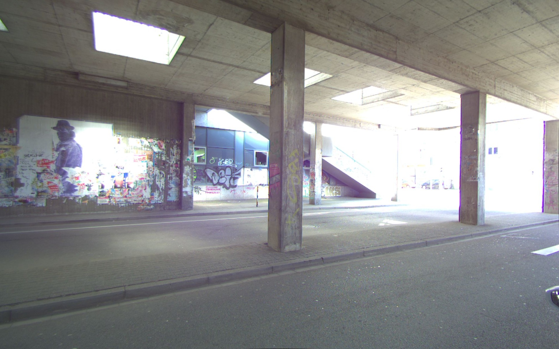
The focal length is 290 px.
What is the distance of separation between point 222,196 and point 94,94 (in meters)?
8.22

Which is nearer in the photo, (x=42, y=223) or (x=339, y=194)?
(x=42, y=223)

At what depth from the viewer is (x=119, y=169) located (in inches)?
439

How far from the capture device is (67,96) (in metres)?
10.3

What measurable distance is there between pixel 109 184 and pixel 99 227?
353cm

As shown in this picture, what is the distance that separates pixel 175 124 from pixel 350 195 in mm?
13337

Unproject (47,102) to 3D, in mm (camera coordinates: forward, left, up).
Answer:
(9994, 8165, 2485)

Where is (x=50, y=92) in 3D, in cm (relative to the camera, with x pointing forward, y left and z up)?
(1000, 807, 284)

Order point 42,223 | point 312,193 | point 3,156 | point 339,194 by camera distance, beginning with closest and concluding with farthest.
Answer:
point 42,223, point 3,156, point 312,193, point 339,194

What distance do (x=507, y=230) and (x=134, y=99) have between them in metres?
13.5

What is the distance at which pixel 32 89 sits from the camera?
9.78m

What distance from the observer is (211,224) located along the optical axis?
8740mm

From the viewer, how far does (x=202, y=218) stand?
9.96 metres

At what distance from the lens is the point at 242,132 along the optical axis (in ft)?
57.7

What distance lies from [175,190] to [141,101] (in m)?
3.69

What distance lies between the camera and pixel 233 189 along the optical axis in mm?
17322

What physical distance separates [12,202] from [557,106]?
21.9m

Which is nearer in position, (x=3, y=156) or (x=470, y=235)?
(x=470, y=235)

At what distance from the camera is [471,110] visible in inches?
354

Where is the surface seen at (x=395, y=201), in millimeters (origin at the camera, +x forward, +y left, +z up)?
(18038, -7141, -1531)

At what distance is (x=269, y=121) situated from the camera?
548 centimetres

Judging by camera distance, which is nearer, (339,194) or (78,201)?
(78,201)

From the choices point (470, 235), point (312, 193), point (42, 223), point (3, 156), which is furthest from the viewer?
point (312, 193)
